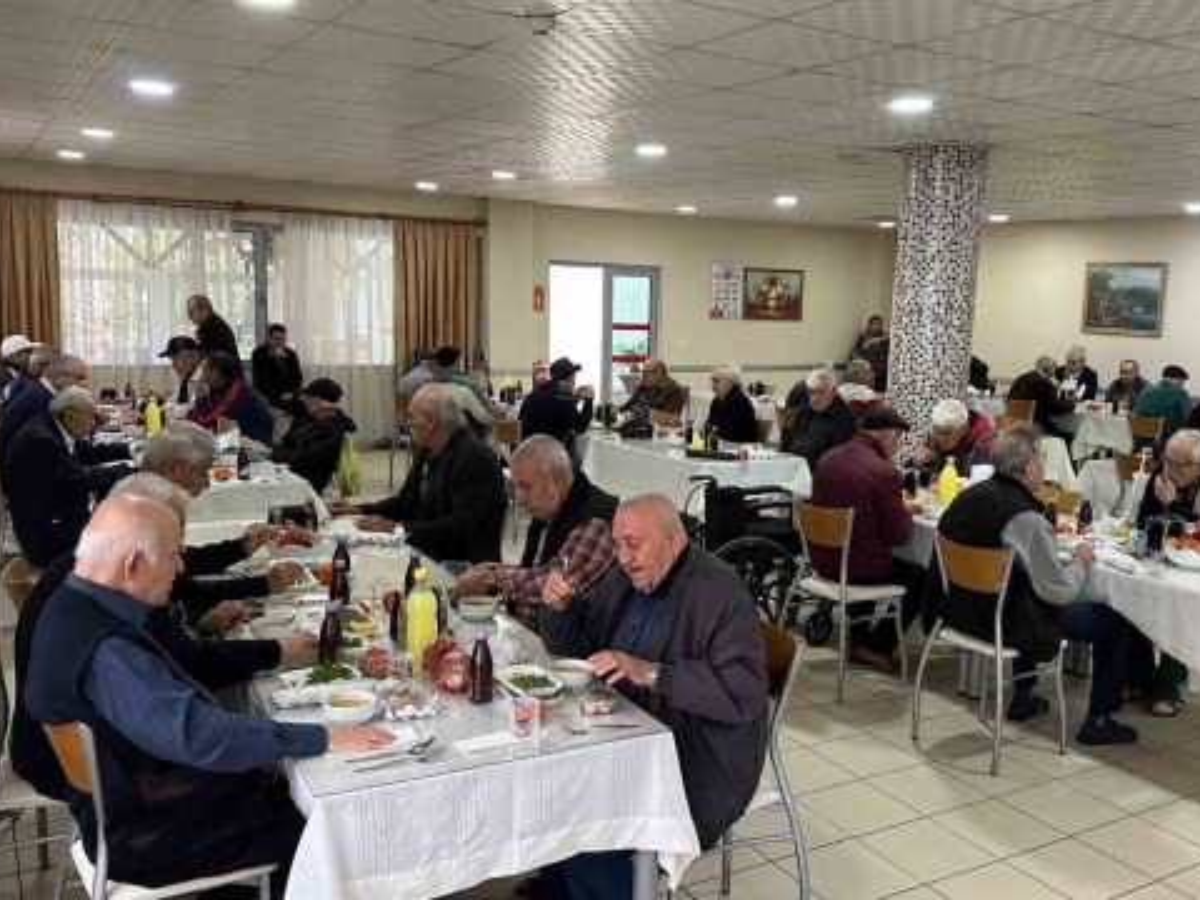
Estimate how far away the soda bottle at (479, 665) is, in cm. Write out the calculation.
Edge pixels: (482, 634), (481, 704)
Real size ≈ 16.3 cm
Size in the image = √((482 − 481)² + (704 − 634)²) = 70 px
Focal length ≈ 1120 px
Distance from the camera = focal length × real size ÷ size in the image = 1120 × 16.3 ÷ 70 = 260.8 cm
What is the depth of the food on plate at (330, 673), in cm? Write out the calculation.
Edge pixels: (305, 676), (355, 672)
Real size ≈ 12.1 cm
Size in the image = √((355 − 305)² + (676 − 672)²) = 50 px
Distance from the camera = focal length × real size ÷ size in the image = 1120 × 12.1 ÷ 50 = 271.0 cm
